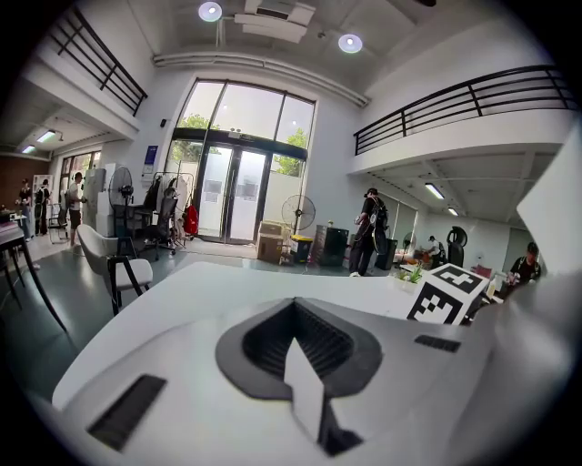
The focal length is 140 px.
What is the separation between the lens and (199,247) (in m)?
2.749

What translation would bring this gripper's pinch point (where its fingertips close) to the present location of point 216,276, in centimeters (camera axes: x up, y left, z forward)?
(-9.3, 26.7, 30.7)

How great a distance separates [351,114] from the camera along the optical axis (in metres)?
3.420

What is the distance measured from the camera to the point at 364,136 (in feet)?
10.527

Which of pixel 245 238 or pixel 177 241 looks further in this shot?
pixel 245 238

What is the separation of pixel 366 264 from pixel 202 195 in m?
4.192

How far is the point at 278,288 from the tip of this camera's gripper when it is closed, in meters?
0.354

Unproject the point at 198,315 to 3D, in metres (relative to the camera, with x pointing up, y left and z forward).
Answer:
(-0.184, 0.211, 0.242)

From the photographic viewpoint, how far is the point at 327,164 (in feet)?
11.500

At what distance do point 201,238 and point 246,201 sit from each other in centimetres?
154.5

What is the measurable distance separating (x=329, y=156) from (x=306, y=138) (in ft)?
2.802

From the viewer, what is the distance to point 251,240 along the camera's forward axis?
3574 mm

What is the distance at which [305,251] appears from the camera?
3.042 m

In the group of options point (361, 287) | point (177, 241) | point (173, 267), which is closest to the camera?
point (361, 287)

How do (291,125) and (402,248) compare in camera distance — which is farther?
(402,248)

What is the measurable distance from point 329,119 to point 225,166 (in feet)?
10.725

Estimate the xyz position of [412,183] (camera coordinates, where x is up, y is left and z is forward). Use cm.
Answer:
(159.2, -381.4, 345.2)

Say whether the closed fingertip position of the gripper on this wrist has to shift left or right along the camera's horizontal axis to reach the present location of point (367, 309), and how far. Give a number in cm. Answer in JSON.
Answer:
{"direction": "right", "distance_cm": 23.0}

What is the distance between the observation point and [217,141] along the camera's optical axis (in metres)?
2.821

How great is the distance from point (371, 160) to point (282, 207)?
2518 millimetres

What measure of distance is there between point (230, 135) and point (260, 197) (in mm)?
1836

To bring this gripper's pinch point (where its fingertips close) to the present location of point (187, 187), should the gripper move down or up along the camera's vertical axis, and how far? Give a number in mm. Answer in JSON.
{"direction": "up", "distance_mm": 1155}

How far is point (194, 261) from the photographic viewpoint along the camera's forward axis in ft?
6.818

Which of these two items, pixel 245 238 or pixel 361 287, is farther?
pixel 245 238

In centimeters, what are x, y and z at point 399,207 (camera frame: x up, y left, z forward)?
(100.1, -425.2, 466.2)

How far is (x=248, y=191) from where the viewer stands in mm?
3368

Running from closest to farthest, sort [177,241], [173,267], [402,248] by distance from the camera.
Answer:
[173,267] < [177,241] < [402,248]
